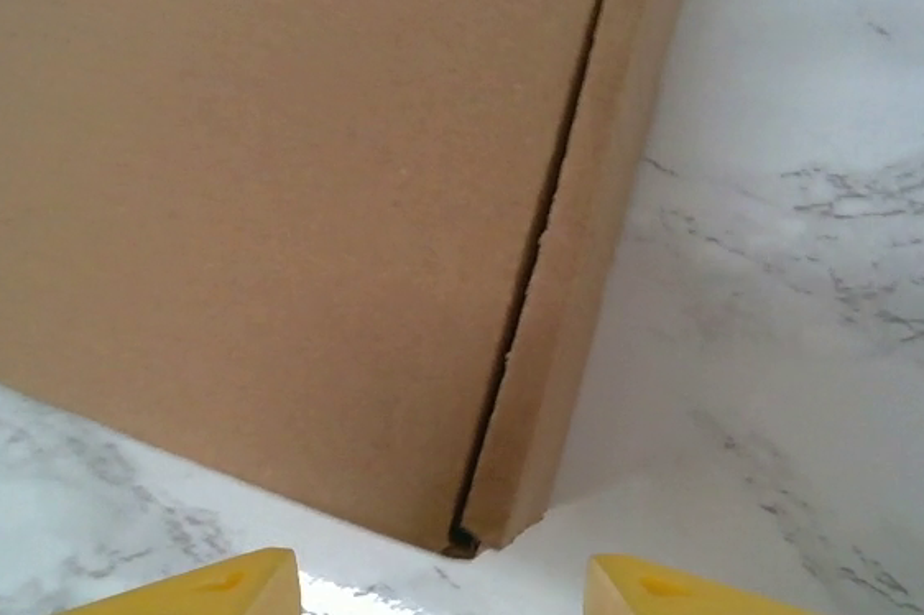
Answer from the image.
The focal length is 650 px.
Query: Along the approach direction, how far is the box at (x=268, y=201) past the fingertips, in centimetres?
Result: 5.5 centimetres
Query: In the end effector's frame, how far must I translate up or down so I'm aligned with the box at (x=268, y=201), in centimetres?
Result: 4.3 centimetres up
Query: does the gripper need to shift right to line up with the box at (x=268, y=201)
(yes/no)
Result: no
